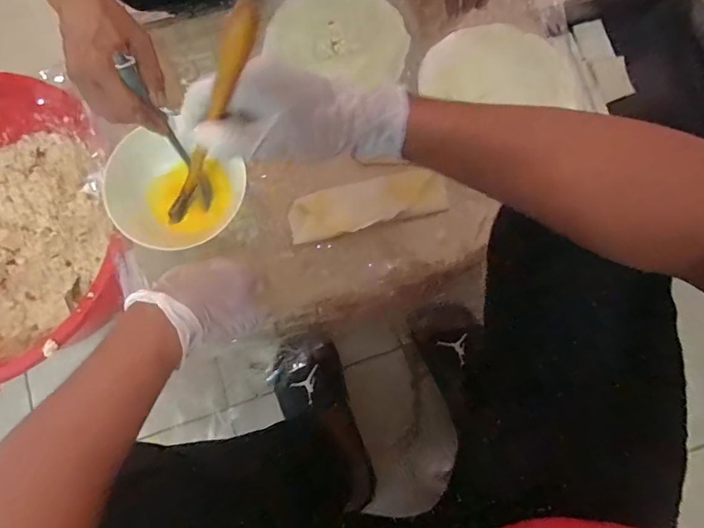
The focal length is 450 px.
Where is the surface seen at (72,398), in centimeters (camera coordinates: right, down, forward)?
(-17.9, 8.5, 29.4)

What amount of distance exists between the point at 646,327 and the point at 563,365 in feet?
0.34

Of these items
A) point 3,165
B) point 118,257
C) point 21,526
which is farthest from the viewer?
point 3,165

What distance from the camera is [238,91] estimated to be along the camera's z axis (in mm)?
290

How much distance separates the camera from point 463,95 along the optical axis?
558 mm

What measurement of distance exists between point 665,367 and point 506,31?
41.8 centimetres

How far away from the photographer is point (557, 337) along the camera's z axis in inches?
18.64

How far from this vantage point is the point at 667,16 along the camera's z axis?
0.84 meters

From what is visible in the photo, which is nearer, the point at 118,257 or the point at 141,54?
the point at 141,54

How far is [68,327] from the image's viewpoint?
1.866ft

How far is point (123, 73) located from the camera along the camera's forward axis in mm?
384

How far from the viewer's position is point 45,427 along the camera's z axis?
0.924ft

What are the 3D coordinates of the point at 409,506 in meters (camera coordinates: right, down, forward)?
(0.094, 0.393, 0.780)

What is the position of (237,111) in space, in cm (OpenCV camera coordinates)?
(-7.9, -10.5, 29.9)

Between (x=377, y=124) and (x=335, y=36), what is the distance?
0.32m

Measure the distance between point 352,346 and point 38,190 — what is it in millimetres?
590

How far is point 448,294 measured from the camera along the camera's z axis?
2.255 feet

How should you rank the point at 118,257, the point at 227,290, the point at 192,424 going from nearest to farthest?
1. the point at 227,290
2. the point at 118,257
3. the point at 192,424

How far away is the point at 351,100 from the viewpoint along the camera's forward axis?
0.993 feet

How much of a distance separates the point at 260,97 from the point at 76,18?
23.8 cm

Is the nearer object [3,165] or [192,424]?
[192,424]

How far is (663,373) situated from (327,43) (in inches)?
19.80

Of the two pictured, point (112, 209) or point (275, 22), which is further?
point (275, 22)
